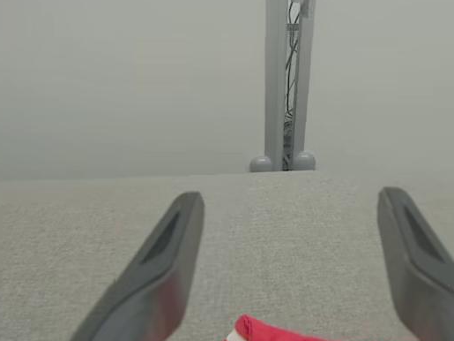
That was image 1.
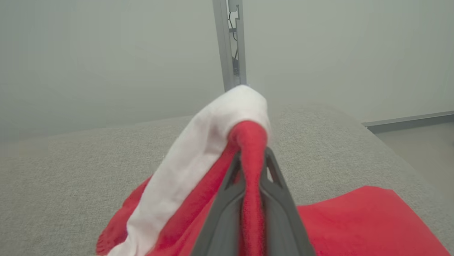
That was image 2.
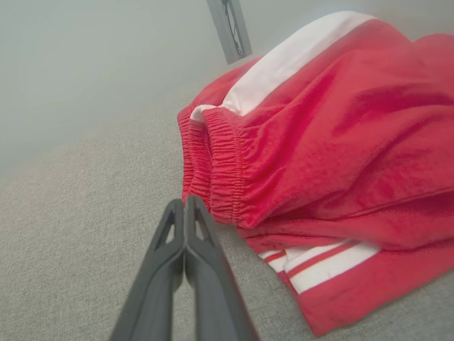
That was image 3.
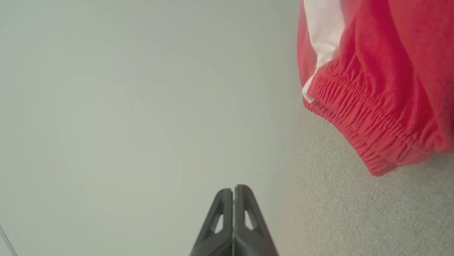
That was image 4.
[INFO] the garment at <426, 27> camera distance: 10.9 cm
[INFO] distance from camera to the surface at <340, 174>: 26.9 cm
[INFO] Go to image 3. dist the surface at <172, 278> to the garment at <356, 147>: 12.2 cm
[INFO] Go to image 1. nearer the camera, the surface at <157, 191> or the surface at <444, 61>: the surface at <157, 191>
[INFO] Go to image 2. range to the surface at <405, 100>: 75.6 cm
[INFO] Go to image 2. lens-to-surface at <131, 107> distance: 65.4 cm
